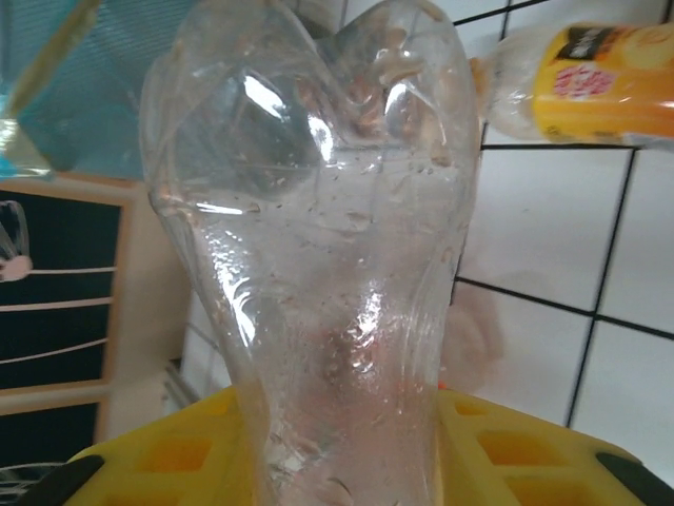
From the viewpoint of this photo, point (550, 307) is 26.5 cm away.
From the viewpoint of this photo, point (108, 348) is 72.6 cm away.
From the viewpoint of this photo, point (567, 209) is 26.1 cm away.
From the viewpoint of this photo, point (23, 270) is 62.8 cm away.
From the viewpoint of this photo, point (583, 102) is 20.3 cm away.
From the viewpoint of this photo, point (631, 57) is 18.7 cm away.
